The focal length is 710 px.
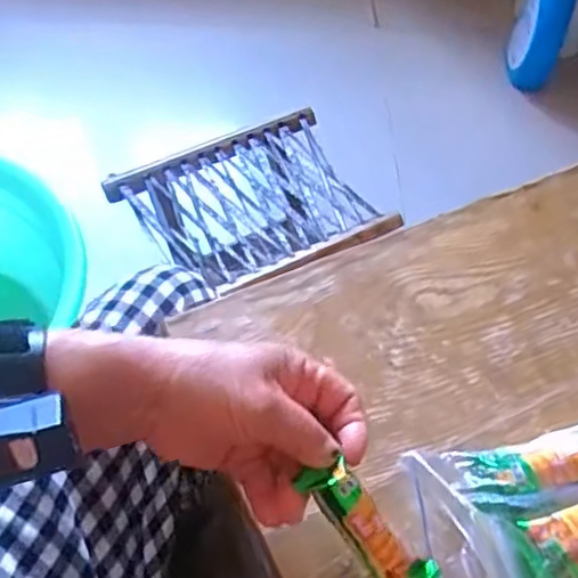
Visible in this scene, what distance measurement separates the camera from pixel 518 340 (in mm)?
474

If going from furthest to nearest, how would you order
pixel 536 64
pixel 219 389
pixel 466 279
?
pixel 536 64, pixel 466 279, pixel 219 389

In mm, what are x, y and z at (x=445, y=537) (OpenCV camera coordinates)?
(88, 140, 400)

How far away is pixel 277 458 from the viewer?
1.205 ft

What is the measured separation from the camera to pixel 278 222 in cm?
86.1

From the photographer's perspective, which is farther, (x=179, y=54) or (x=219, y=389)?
(x=179, y=54)

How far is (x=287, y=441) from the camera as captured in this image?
0.343 metres

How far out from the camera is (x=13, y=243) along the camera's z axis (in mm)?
1105

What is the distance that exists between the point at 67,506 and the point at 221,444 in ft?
0.482

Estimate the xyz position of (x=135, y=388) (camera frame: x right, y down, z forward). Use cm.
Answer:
(-7.2, 4.7, 33.7)

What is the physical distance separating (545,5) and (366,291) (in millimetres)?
1031

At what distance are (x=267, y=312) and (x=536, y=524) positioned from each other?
21.0 cm

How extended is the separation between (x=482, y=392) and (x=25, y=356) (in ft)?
0.902

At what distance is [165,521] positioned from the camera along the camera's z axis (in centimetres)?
48.1

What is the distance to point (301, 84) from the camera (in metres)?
1.840

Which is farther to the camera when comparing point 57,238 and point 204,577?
point 57,238

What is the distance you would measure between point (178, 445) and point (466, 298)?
0.236 m

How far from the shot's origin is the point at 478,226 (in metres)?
0.526

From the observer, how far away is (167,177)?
0.890 metres

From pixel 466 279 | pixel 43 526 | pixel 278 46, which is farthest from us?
pixel 278 46

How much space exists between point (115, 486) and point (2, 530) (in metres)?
0.071

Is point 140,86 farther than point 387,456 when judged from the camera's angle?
Yes

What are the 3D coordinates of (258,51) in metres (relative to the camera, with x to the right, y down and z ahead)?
(-0.078, -0.601, 1.802)
